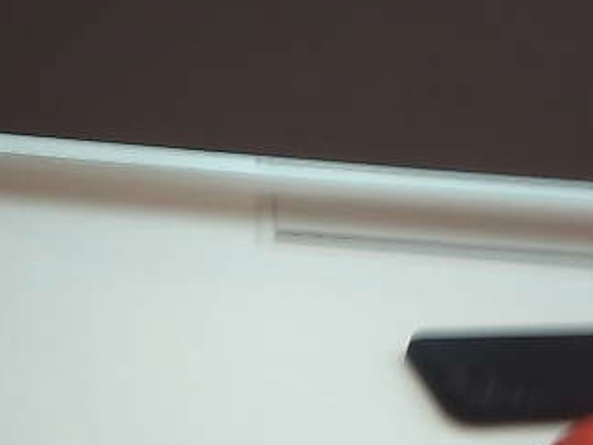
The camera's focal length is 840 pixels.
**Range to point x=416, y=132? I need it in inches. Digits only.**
29

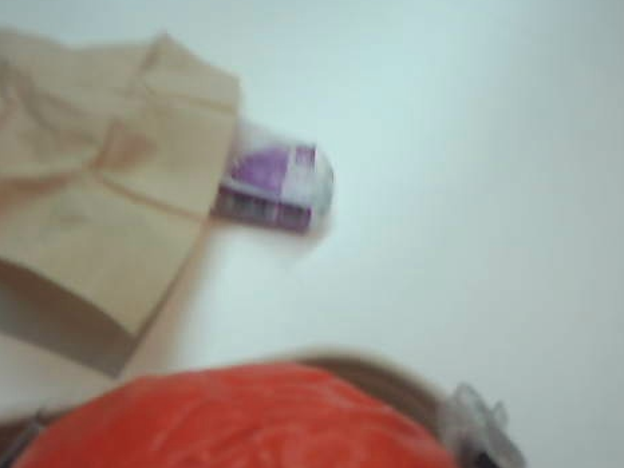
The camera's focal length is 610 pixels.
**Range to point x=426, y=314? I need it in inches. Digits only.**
10

